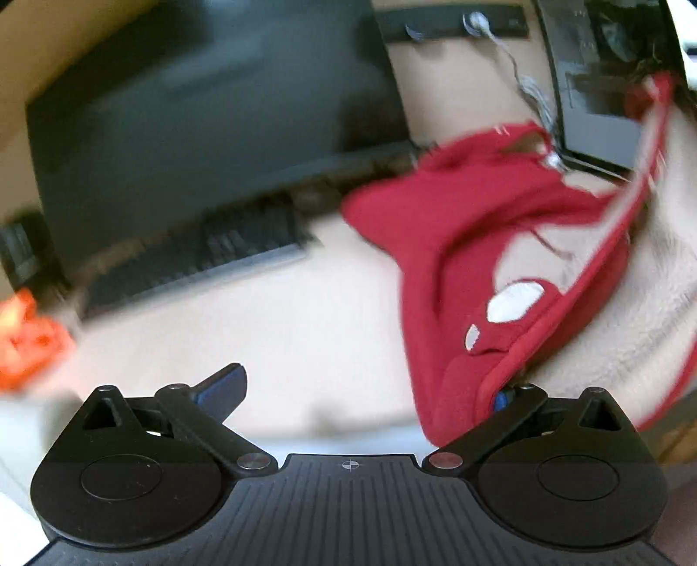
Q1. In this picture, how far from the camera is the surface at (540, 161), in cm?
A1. 38.2

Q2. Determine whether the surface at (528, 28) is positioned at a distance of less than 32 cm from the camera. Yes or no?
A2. no

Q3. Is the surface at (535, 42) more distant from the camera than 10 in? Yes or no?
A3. yes

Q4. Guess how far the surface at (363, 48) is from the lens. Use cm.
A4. 38.3

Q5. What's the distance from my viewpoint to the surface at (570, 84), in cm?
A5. 42.2

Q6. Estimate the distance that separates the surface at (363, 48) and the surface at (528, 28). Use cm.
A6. 42.8

